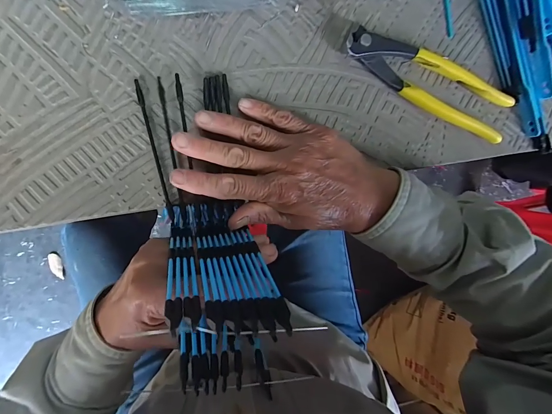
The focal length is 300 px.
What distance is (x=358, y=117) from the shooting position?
0.875ft

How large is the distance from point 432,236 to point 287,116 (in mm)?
143

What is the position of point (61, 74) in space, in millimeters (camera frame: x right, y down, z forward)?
(-160, -99, 206)

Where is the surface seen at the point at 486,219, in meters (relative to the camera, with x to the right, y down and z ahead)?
(0.159, 0.008, 0.246)

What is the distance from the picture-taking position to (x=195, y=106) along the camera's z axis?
0.233m

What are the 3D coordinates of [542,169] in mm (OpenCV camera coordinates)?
(687, -102, 842)

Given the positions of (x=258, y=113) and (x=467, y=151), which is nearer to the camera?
(x=258, y=113)

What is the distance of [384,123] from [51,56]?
274mm

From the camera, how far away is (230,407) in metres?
0.223

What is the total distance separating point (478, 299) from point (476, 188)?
1.082 meters

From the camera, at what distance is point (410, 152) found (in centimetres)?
28.1

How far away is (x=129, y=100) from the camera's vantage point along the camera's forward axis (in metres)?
0.220

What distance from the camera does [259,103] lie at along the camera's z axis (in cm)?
23.5

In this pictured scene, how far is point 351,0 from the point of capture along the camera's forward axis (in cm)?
25.7

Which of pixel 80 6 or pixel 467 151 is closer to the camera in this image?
pixel 80 6

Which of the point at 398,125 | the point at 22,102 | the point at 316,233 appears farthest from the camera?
the point at 316,233

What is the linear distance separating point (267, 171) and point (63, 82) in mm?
166

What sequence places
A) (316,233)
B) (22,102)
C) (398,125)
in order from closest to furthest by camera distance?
(22,102) < (398,125) < (316,233)

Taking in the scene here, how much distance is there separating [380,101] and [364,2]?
8.7 cm

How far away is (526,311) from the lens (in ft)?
0.778

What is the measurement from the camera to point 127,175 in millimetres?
224

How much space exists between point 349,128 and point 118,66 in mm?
195
